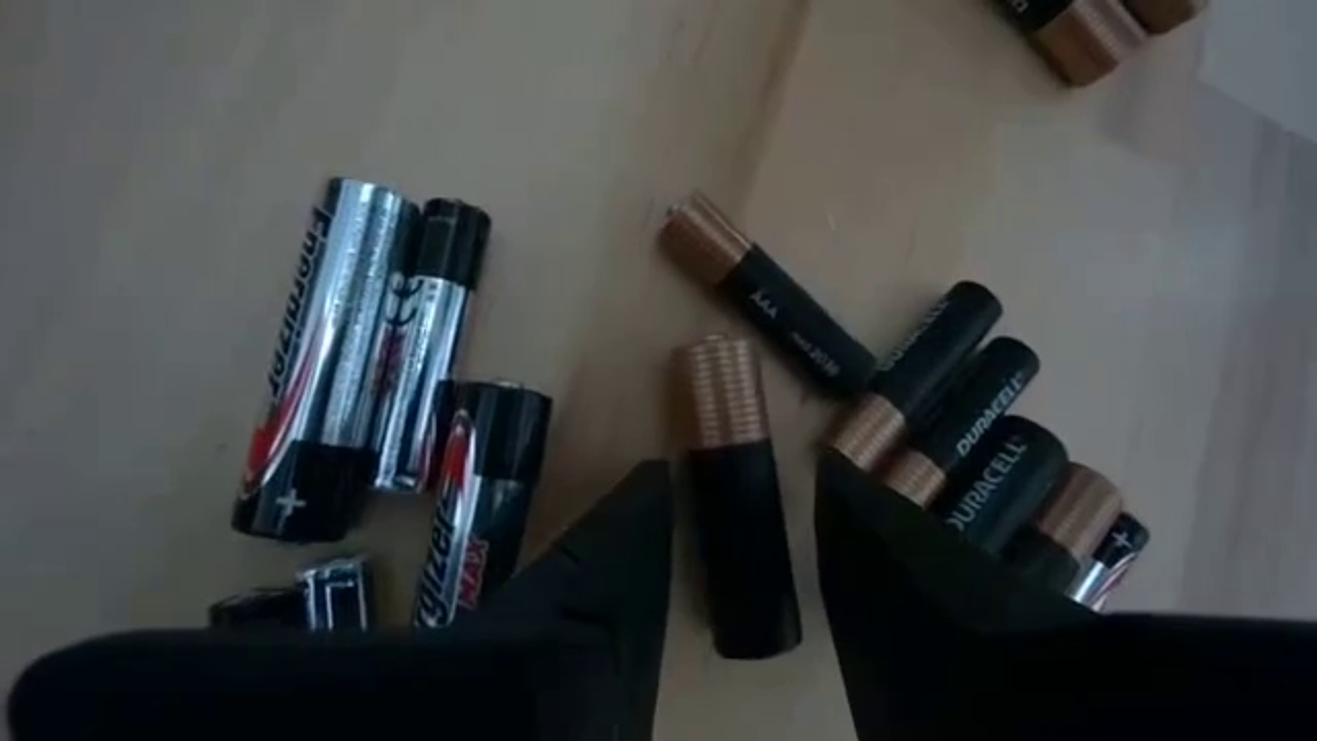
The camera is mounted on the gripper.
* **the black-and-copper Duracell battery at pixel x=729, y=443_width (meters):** 0.013
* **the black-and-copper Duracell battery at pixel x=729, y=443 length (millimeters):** 51
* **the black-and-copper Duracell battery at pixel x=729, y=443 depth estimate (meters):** 0.104
